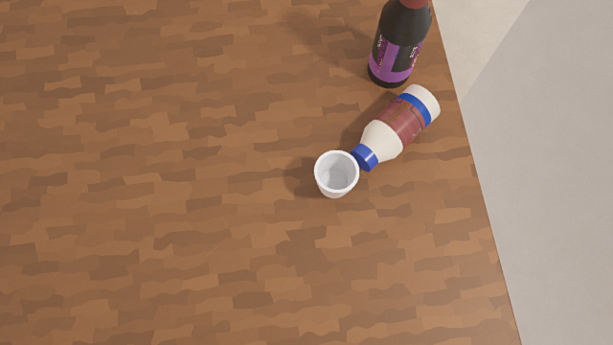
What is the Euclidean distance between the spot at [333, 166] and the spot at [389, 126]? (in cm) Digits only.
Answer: 7.4
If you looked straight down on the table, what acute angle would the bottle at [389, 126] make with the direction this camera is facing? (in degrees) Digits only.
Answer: 42
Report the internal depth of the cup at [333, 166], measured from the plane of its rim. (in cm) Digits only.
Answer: 3.6
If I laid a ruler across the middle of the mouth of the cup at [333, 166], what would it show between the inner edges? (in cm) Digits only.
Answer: 4.0
